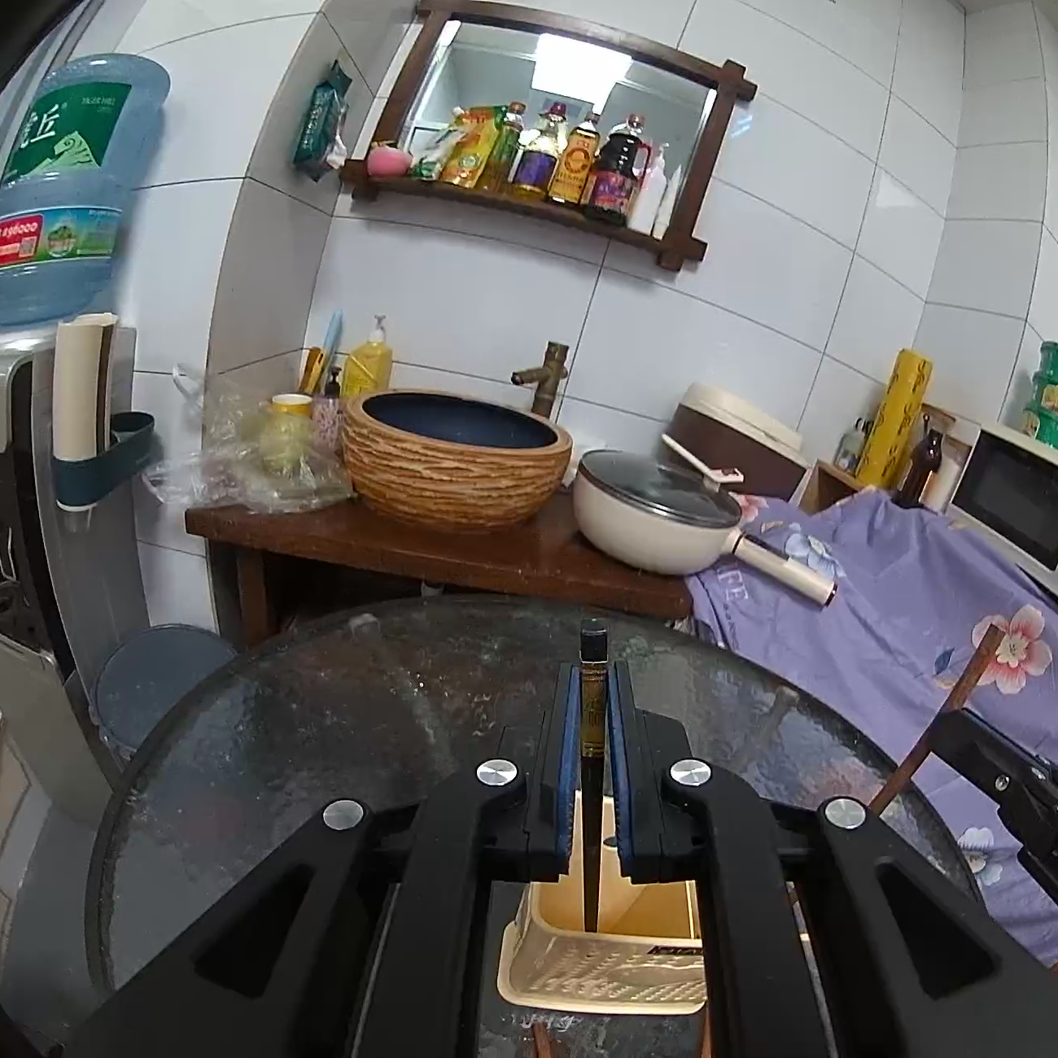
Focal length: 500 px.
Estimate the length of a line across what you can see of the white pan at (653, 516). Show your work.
Physical span ≈ 44.4 cm
Edge pixels: (573, 486), (835, 584)
Span in pixels = √((835 - 573)² + (584 - 486)²) = 280 px
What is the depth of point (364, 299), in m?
0.87
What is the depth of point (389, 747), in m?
0.36
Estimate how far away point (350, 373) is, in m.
0.86
